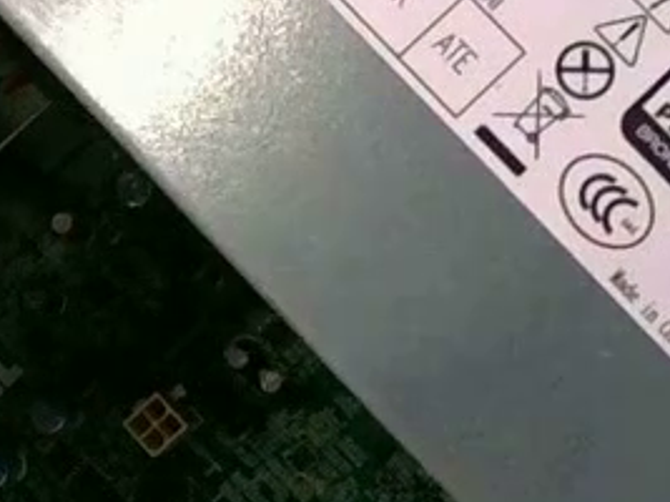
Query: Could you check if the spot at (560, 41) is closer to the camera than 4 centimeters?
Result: Nope
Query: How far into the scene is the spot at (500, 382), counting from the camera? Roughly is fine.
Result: That's 7 centimeters.
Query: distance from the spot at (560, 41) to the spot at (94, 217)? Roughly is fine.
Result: Around 16 centimeters.
